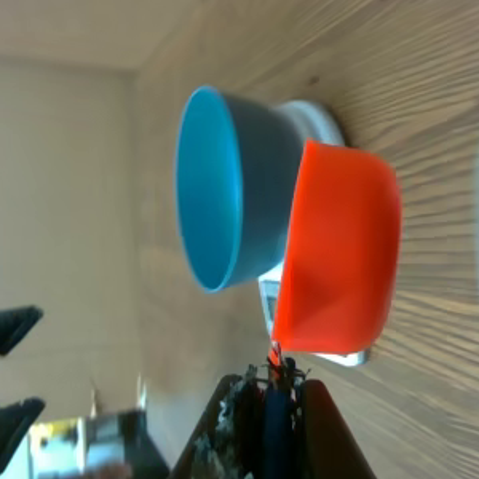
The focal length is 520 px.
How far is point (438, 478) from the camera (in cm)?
33.9
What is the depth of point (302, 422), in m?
0.07
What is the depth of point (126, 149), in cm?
114.3
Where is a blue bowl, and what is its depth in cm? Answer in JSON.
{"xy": [238, 144], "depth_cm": 35.7}
